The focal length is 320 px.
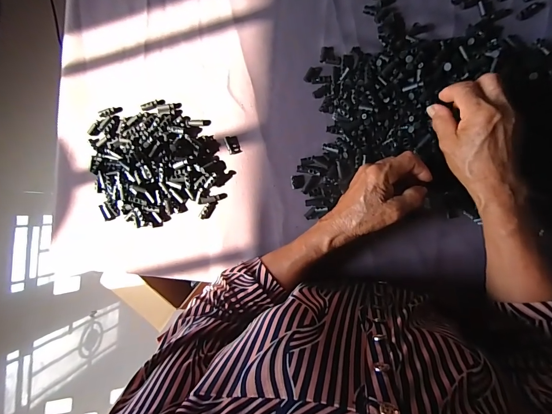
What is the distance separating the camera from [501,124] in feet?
1.013

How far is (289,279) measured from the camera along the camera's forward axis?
37.4 cm

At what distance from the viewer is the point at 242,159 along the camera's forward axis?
0.433 metres

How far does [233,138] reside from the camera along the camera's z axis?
43.2cm

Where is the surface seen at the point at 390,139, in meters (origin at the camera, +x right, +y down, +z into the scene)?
(0.143, -0.085, 0.401)

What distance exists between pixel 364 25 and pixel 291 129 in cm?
16.2

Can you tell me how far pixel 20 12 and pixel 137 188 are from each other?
3.916 feet

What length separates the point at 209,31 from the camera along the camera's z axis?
1.424 feet

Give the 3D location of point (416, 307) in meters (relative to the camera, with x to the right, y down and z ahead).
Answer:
(0.144, 0.103, 0.329)

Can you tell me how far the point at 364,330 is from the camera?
28.3cm

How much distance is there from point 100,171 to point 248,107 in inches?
8.76

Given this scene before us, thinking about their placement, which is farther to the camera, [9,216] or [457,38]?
[9,216]

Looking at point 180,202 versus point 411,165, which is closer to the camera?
point 411,165

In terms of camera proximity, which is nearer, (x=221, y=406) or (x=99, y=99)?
(x=221, y=406)

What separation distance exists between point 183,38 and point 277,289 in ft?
1.183

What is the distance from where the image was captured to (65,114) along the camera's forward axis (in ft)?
1.458

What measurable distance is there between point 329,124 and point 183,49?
0.747ft

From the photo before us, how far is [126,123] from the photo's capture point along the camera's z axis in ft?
1.442

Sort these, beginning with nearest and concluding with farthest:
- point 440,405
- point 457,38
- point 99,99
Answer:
point 440,405
point 457,38
point 99,99

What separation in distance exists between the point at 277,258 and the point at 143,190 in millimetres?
203

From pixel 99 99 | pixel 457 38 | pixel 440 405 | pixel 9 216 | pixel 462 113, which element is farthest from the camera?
pixel 9 216

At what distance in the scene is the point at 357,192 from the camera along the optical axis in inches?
13.77

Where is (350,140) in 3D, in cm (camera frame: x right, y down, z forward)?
(9.4, -8.5, 40.6)
